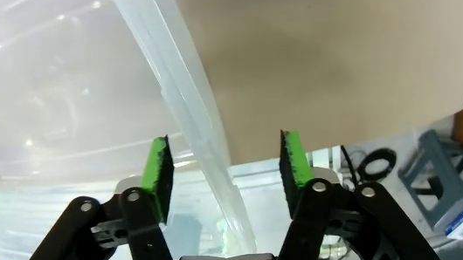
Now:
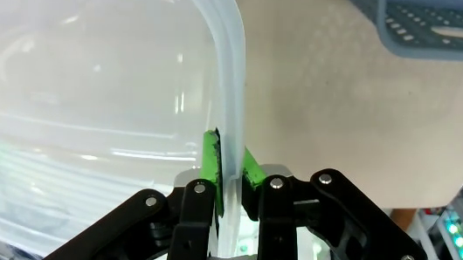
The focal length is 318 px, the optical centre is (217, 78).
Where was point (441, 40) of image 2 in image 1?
out of view
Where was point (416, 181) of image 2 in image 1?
[363, 87]
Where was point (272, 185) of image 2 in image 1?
on the gripper
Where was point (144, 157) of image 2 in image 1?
out of view
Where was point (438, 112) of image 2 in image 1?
out of view
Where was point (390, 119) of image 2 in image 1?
out of view
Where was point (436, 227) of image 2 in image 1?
out of view
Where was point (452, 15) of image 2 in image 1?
out of view
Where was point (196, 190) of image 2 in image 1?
on the gripper
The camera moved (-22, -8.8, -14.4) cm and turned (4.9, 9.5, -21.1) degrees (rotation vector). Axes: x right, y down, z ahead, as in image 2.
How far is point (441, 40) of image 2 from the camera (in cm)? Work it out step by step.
Same point in image 1: out of view, so can't triangulate
Estimated depth ≈ 17.9 cm
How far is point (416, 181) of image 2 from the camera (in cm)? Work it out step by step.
Same point in image 1: (363, 87)
Lens distortion: too large to triangulate
Estimated depth ≈ 36.5 cm
